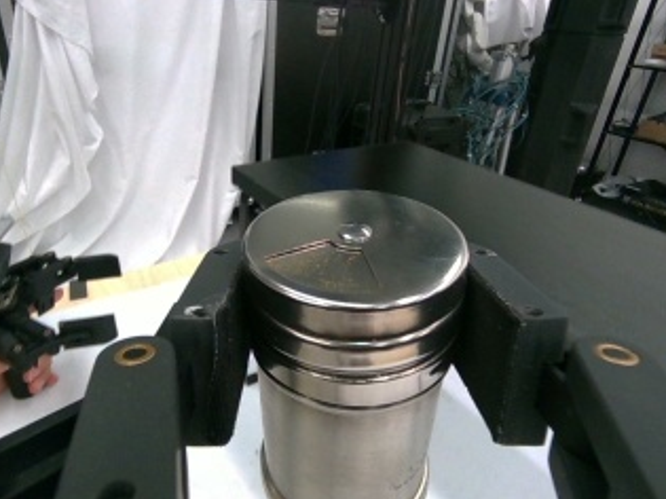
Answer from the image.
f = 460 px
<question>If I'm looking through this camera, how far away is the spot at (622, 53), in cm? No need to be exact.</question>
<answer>About 269 centimetres.</answer>
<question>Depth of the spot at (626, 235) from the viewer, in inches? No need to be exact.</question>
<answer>About 12 inches.</answer>
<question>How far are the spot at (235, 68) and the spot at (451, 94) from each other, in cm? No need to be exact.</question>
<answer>About 131 centimetres.</answer>
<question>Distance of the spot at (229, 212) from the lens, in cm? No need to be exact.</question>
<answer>About 194 centimetres.</answer>
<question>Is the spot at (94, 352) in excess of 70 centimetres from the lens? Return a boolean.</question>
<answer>False</answer>
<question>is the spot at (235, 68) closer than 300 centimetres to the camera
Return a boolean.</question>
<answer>True</answer>
